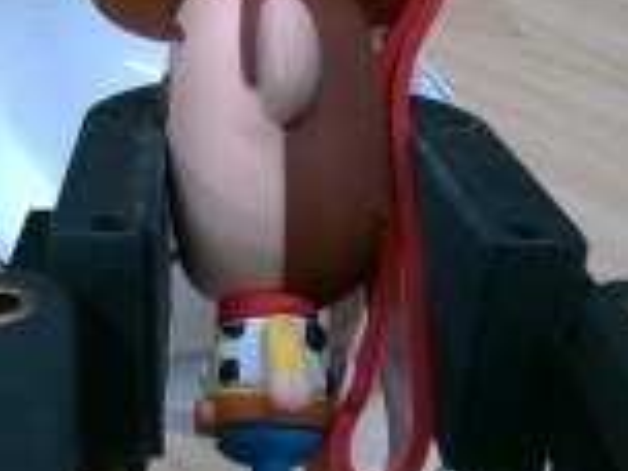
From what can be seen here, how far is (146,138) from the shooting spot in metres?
0.093

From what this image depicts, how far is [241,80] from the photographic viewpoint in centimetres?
9.1

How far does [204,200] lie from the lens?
0.298 feet

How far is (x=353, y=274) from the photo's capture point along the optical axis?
0.095 meters

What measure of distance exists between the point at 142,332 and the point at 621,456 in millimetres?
37

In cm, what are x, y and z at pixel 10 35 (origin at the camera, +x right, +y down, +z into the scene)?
(-8.9, -5.9, 25.1)

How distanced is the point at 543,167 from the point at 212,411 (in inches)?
9.67

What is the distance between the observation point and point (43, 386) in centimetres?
6.1

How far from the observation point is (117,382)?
77 mm

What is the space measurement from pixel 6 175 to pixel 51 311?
0.631ft

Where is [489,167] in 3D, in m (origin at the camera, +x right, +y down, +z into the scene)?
(0.016, -0.007, 0.088)

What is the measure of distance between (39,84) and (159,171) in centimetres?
18.8

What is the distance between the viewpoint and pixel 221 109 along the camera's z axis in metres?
0.091

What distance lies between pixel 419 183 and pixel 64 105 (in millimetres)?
195

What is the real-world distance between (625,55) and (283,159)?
0.941 feet

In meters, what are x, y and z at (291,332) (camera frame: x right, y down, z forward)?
(-0.003, 0.009, 0.089)

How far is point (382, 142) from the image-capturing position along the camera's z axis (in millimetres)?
97

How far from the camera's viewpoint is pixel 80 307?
7.4 cm
